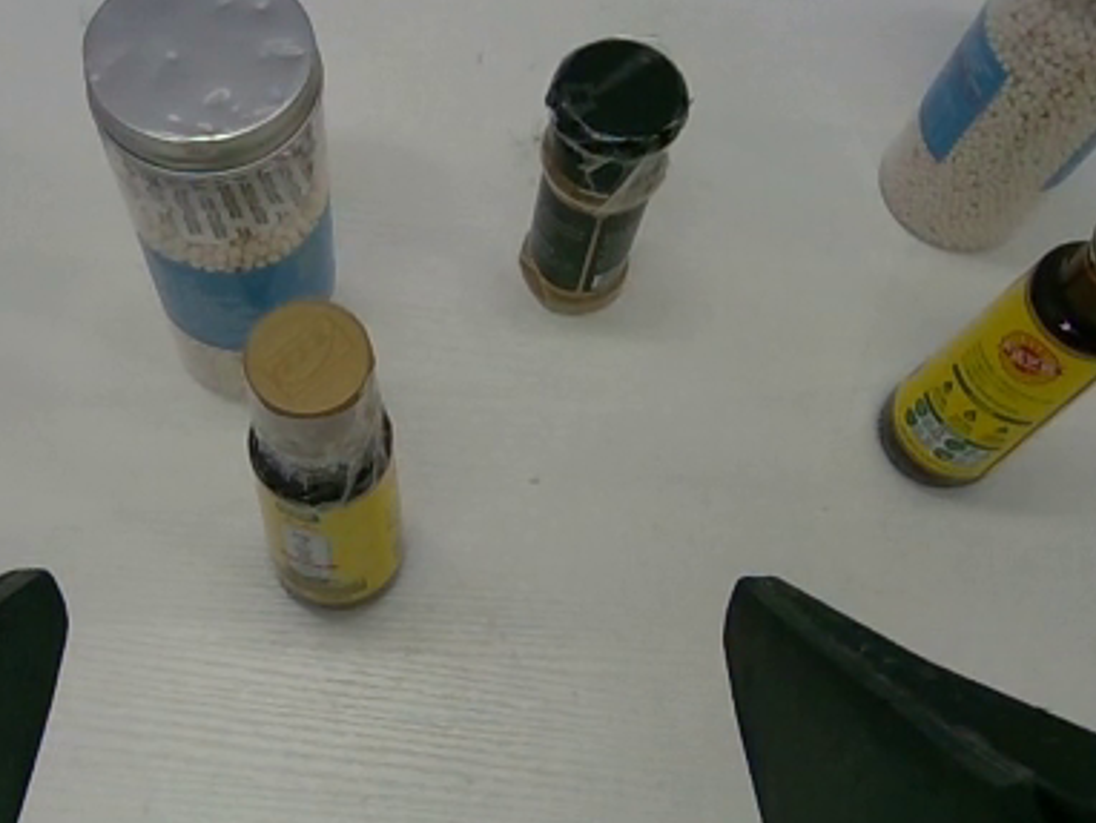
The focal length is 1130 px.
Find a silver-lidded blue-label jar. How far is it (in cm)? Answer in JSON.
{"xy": [202, 50], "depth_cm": 26.8}
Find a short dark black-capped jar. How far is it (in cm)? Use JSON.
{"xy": [615, 90], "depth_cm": 32.0}
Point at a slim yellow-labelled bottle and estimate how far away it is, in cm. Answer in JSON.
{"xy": [1083, 308], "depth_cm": 29.5}
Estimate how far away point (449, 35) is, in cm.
45.8
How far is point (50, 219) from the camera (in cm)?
42.1
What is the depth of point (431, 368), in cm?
40.5
